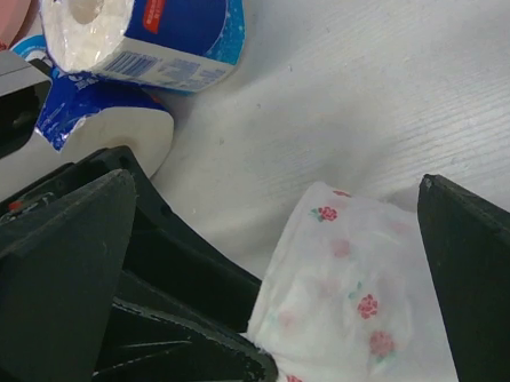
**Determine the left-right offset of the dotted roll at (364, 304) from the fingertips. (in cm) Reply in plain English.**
Best guess: 3.6 cm to the right.

